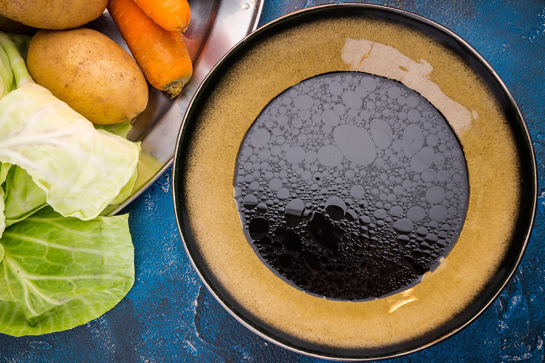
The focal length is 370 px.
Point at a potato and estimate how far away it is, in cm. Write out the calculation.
Location: (87, 73)
Edges: (31, 41), (144, 106)
Apparent span = sqrt((144 - 31)**2 + (106 - 41)**2) = 130 px
Physical span ~ 9.0 cm
Depth = focal length * physical span / apparent span = 370 * 9.0 / 130 = 25.6 cm
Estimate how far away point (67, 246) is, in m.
0.28
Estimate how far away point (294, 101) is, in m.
0.27
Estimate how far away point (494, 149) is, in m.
0.25
